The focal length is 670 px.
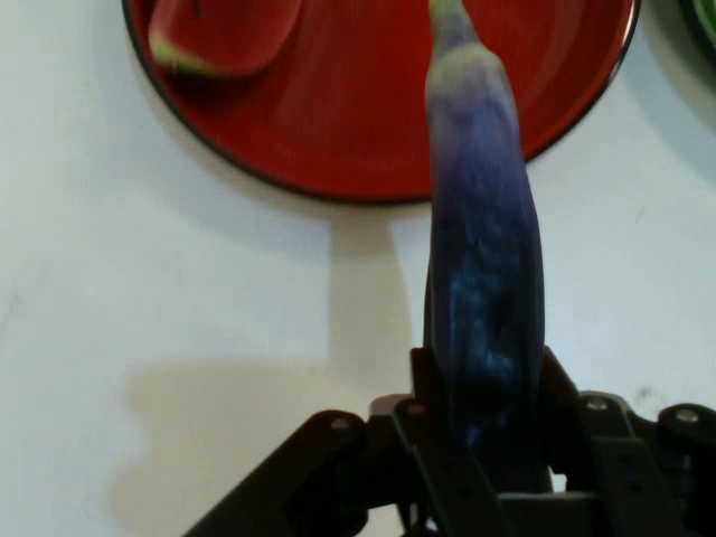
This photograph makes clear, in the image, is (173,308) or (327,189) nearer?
(327,189)

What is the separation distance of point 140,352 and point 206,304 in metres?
0.038

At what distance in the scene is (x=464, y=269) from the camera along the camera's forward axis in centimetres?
15.5

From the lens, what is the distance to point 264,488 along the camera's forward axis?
0.370 ft

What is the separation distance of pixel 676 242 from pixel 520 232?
20.7cm

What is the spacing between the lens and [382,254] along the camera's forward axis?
33.1cm

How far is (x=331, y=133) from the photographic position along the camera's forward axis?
33.6cm

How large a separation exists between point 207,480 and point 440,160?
0.709ft

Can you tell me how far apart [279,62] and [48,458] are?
0.222 m

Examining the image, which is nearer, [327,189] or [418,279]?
[327,189]

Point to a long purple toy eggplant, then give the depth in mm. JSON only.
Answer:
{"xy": [483, 281], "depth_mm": 154}

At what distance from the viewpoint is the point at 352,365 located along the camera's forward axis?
1.059 ft

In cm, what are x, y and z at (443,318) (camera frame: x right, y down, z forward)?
(2.0, 1.2, 15.6)

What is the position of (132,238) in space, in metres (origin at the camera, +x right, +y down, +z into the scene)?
(-0.111, -0.014, 0.335)

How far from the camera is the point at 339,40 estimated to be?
34.6 centimetres

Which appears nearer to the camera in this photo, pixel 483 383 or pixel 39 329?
pixel 483 383

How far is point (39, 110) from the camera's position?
34.8cm

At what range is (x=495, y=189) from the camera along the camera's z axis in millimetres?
157
